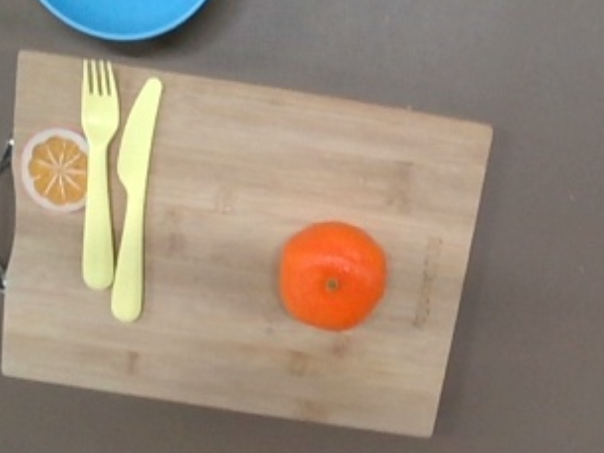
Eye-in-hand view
**Question:** Determine whether the orange located at (x=330, y=259) is narrower than 5 inches. Yes or no?
**Answer:** Yes

**Question:** please estimate depth for the orange located at (x=330, y=259)
Answer in inches.
**Answer:** Around 19.9 inches.

**Question:** how far is it the orange located at (x=330, y=259) to the cutting board located at (x=257, y=163)
Answer in inches.
**Answer:** It's about 3.7 inches.

